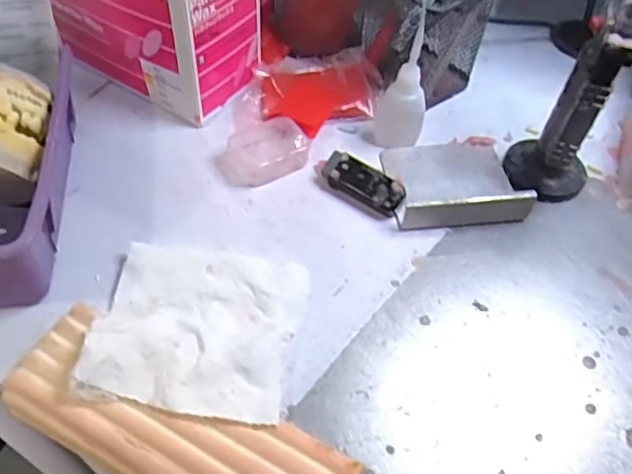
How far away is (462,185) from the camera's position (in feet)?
1.364

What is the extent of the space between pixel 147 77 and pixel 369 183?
18.9cm

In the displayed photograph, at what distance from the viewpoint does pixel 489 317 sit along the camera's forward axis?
0.344 meters

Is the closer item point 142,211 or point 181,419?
point 181,419

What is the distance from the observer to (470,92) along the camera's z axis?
48.9cm

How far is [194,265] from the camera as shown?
0.352 m

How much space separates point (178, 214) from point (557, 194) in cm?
27.2

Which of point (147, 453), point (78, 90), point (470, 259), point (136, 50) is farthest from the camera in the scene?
point (78, 90)

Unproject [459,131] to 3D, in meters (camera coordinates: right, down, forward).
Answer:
(0.117, -0.086, 0.457)

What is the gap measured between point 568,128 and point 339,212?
16.0 centimetres

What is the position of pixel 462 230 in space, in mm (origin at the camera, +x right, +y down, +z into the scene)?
(102, -4, 388)

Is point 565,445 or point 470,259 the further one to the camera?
point 470,259

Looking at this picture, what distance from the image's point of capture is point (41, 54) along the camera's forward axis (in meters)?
0.394

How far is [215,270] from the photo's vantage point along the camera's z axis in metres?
0.352

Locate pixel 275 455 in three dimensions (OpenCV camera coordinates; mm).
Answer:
(-20, 110, 281)

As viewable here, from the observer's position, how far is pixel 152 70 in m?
0.420

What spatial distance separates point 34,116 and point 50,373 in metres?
0.156

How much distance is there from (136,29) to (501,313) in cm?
31.3

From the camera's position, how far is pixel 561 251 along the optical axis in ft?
1.253

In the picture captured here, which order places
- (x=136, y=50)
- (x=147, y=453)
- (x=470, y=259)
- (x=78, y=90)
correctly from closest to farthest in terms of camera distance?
(x=147, y=453) < (x=470, y=259) < (x=136, y=50) < (x=78, y=90)

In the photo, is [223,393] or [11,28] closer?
[223,393]

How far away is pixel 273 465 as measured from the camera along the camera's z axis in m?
0.278

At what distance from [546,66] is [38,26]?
1.384ft
